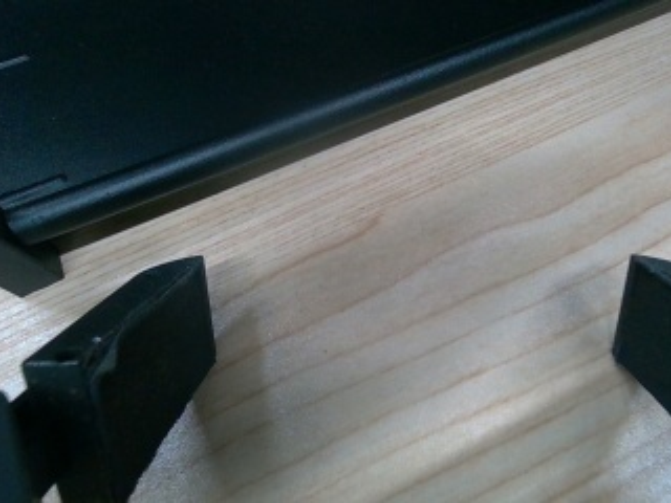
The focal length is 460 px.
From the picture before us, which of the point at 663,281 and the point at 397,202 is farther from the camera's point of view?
the point at 397,202

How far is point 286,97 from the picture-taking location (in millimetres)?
112

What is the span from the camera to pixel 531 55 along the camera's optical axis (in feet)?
0.392

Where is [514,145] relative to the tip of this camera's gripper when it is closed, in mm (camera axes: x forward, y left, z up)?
(4, -29, 35)

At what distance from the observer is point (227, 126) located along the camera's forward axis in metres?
0.108

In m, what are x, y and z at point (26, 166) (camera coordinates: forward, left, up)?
(0.105, 0.068, 0.019)

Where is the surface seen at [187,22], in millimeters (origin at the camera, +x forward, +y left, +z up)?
(126, 40, 62)

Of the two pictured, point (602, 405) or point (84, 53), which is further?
point (84, 53)

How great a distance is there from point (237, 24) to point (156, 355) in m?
0.095

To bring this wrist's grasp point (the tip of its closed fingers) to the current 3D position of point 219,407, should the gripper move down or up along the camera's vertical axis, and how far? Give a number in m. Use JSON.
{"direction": "down", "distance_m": 0.023}

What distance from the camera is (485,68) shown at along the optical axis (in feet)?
0.378

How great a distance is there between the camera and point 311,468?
85 millimetres

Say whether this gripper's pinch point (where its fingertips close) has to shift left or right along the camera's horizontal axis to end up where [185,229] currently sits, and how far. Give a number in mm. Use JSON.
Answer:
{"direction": "left", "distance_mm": 53}

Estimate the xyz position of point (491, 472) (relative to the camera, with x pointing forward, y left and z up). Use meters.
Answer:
(0.082, -0.029, -0.041)

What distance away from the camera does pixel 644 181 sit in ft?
0.361

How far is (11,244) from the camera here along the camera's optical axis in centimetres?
8.8

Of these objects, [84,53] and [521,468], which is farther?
[84,53]

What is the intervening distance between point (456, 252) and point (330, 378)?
0.132 feet

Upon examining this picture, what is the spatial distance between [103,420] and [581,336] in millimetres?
88

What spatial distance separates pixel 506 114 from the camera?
121mm

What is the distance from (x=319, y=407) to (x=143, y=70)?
0.093 m

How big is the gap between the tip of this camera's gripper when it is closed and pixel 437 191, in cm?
2.4

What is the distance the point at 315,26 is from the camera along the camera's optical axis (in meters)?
0.123

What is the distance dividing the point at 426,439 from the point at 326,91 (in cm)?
8.2

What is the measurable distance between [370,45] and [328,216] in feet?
0.156
